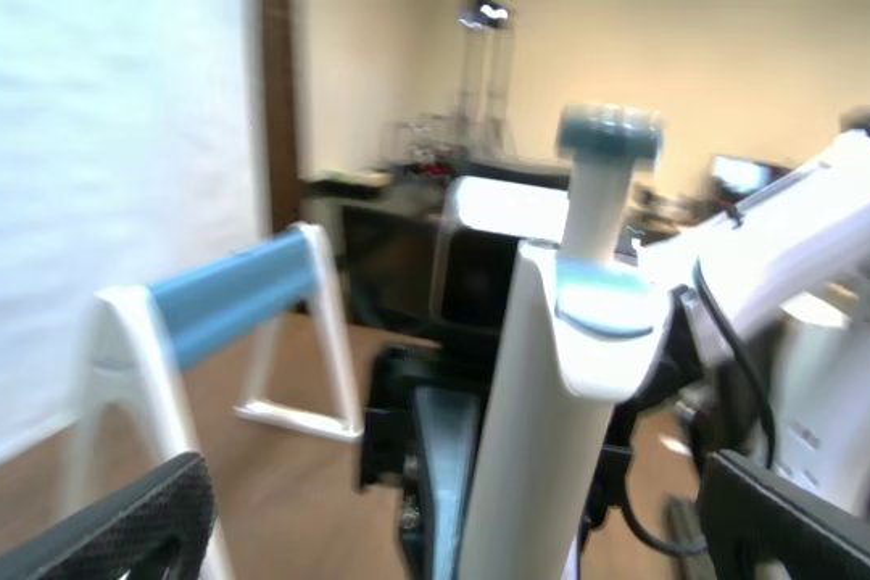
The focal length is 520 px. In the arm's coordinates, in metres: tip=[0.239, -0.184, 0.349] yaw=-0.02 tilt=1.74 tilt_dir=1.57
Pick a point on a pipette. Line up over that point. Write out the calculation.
Pipette: pixel (559, 372)
Going straight down, the gripper lands: below the image
Error right in the image ~ 0.020 m
Error up in the image ~ 0.016 m
Image right, in the arm's axes = (cos(yaw), sin(yaw)) = (cos(-0.02), sin(-0.02)) = (1.000, -0.020)
Image up, in the arm's axes = (-sin(yaw), cos(yaw)) = (0.020, 1.000)
Move = error right * image right + error up * image up = 0.020 * (1.000, -0.020) + 0.016 * (0.020, 1.000) = (0.020, 0.016) m
Target = tip + move = (0.239, -0.184) + (0.020, 0.016) = (0.259, -0.168) m
Length of the move = sqrt(0.020**2 + 0.016**2) = 0.026 m
Lined up already (within 0.02 m)? 0.026 >= 0.02, so no
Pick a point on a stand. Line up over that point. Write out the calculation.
Stand: pixel (237, 298)
Going straight down, the gripper lands: below the image
Error right in the image ~ -0.206 m
Error up in the image ~ 0.369 m
Image right, in the arm's axes = (cos(yaw), sin(yaw)) = (cos(-0.02), sin(-0.02)) = (1.000, -0.020)
Image up, in the arm's axes = (-sin(yaw), cos(yaw)) = (0.020, 1.000)
Move = error right * image right + error up * image up = -0.206 * (1.000, -0.020) + 0.369 * (0.020, 1.000) = (-0.199, 0.373) m
Target = tip + move = (0.239, -0.184) + (-0.199, 0.373) = (0.040, 0.189) m
Length of the move = sqrt((-0.199)**2 + 0.373**2) = 0.423 m
Lined up already (within 0.02 m)? 0.423 >= 0.02, so no
